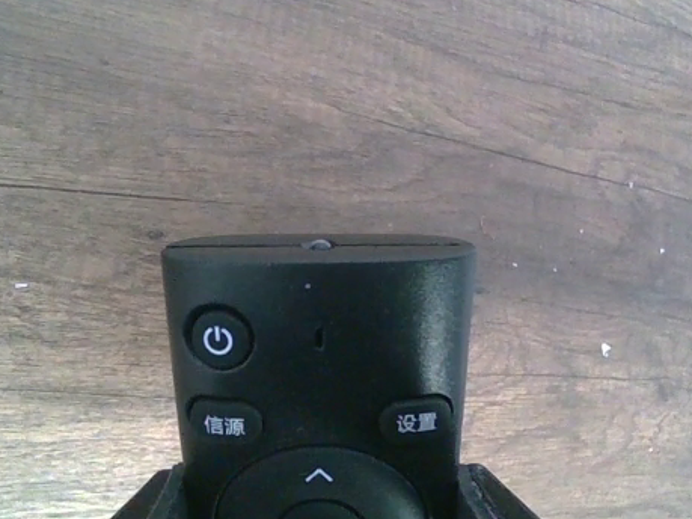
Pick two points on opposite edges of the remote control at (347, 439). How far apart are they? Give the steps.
Physical span ≈ 3.9 cm
Edge pixels: (181, 439), (459, 439)
Apparent span = 459 − 181 = 278 px
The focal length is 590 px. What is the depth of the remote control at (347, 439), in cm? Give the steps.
Depth = focal length × physical span / apparent span = 590 × 3.9 / 278 = 8.3 cm
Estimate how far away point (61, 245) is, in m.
0.209
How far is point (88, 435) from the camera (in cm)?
21.4
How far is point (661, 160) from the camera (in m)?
0.393
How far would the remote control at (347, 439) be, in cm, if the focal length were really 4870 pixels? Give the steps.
Depth = focal length × physical span / apparent span = 4870 × 3.9 / 278 = 68.3 cm
